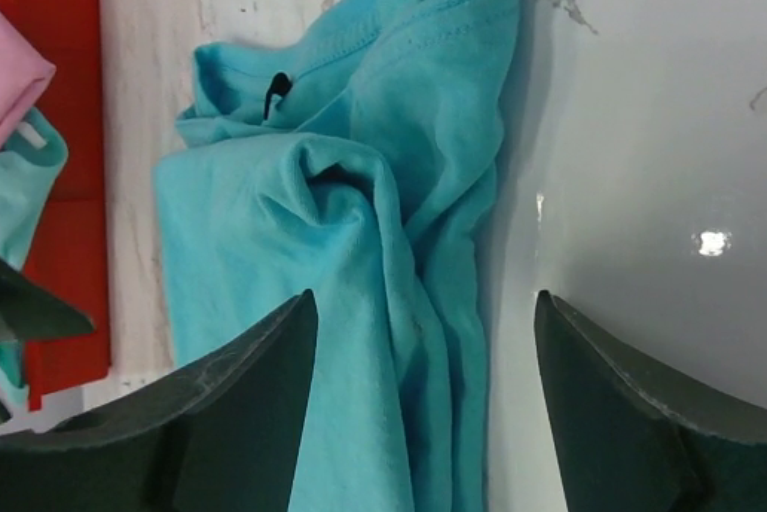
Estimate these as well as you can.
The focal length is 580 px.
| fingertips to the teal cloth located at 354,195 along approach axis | 3.0 centimetres |
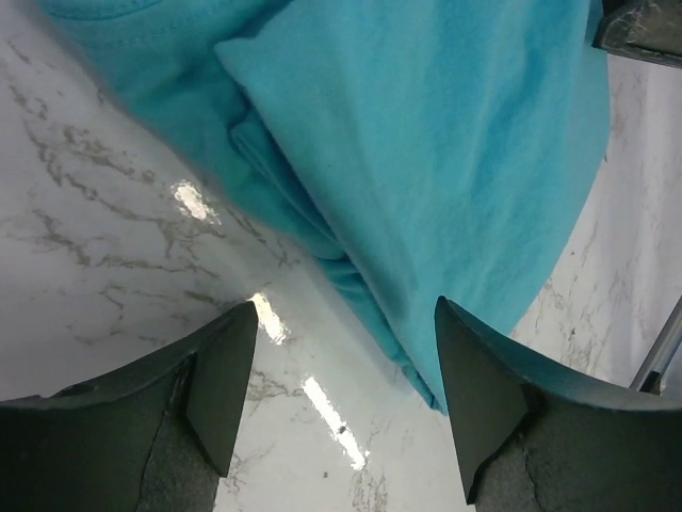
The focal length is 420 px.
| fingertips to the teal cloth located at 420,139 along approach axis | 4.2 centimetres |
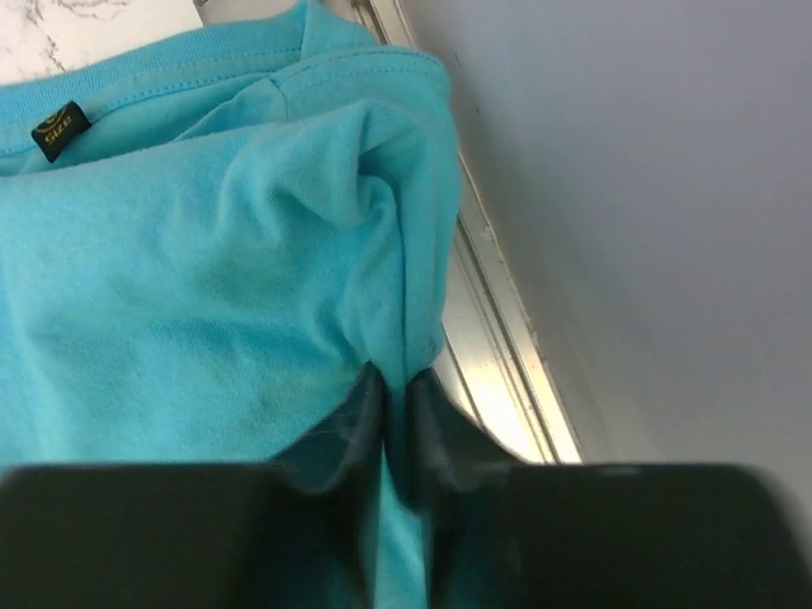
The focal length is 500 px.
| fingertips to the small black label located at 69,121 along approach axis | 5.8 centimetres |
